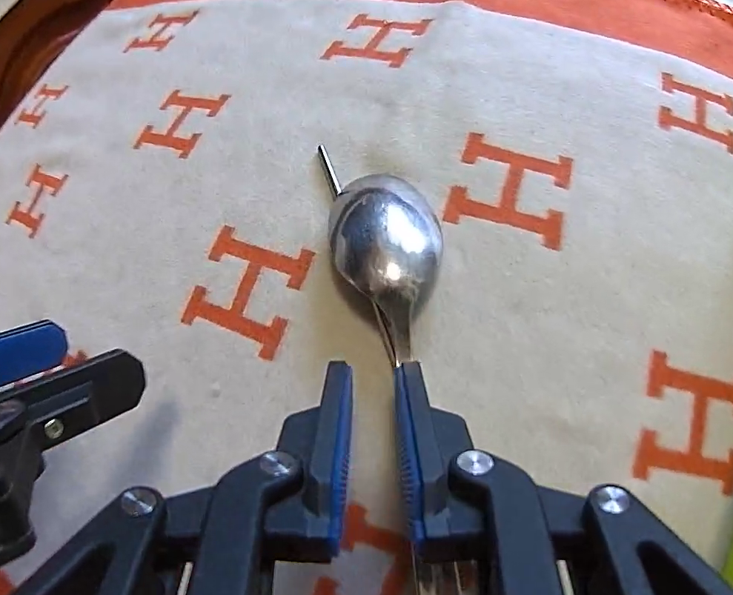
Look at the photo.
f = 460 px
Of the surface at (239, 1) and the surface at (615, 38), the more distant from the viewpoint is the surface at (239, 1).
The surface at (179, 270) has a depth from the camera of 18.0 cm.
The z-distance from the camera to the surface at (423, 41) is 20.7 cm.
From the viewpoint of this photo, the surface at (227, 266) is 17.6 cm away.
The surface at (103, 164) lies at roughly 21.7 cm from the camera.
